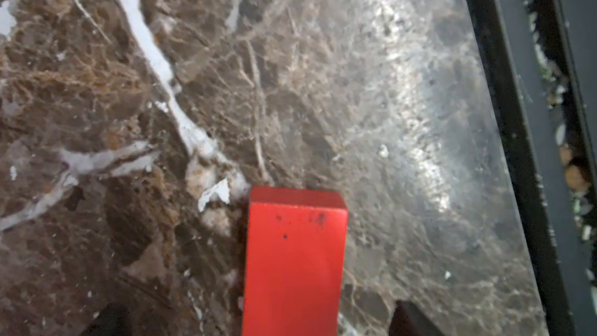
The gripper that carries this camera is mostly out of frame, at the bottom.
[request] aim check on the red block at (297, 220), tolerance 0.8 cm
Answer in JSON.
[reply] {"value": false}
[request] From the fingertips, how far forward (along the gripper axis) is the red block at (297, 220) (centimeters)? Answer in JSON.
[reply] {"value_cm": 2.0}
